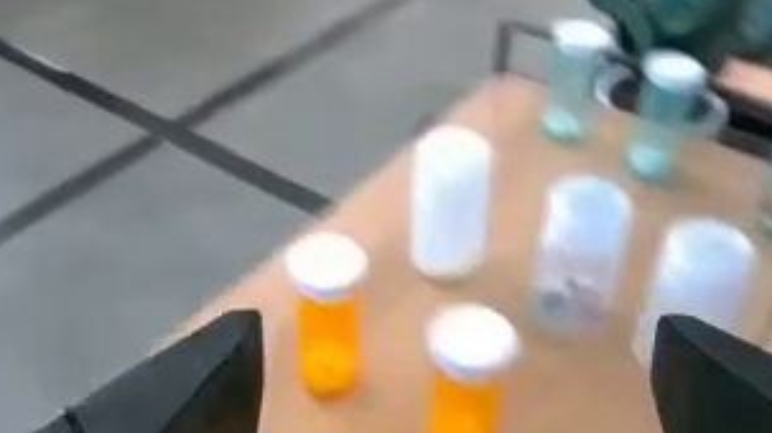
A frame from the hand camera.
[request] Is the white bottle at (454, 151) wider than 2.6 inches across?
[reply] No.
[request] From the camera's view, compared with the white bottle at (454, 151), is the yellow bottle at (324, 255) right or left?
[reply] Left.
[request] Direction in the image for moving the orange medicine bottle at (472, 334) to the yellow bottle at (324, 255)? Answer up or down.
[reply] Up.
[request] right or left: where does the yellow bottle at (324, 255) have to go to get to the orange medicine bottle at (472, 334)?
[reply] Right.
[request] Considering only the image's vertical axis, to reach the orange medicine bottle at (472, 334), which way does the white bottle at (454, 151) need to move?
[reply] Down.
